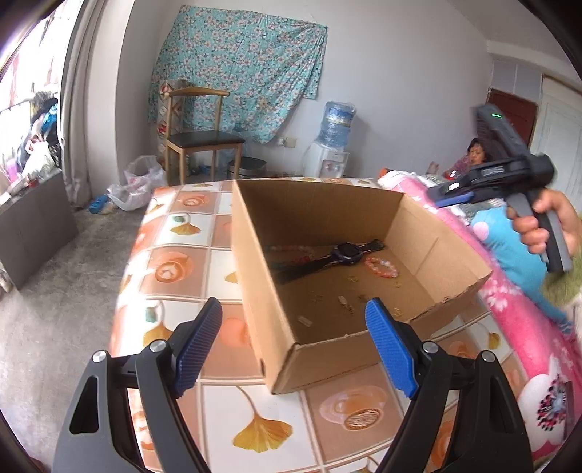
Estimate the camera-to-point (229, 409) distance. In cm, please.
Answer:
15.5
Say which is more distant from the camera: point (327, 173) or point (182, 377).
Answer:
point (327, 173)
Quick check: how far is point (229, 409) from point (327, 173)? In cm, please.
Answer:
186.7
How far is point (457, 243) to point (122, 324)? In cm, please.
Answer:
46.4
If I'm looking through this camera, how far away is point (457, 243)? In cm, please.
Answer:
26.7
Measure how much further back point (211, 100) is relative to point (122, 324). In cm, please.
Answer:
121.2
